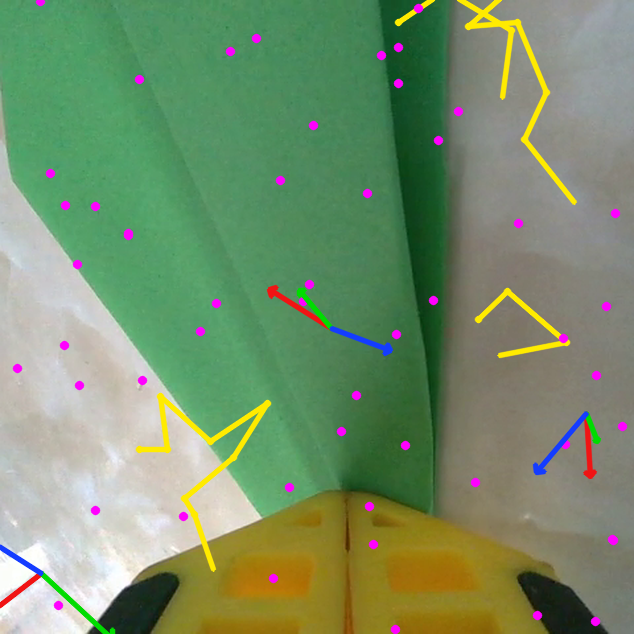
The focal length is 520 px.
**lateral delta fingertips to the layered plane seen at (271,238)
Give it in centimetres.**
1.3cm to the left.

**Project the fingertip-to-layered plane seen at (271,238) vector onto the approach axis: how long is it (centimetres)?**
1.4cm.

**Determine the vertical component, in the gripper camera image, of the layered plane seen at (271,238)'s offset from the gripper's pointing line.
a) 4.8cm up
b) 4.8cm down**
a

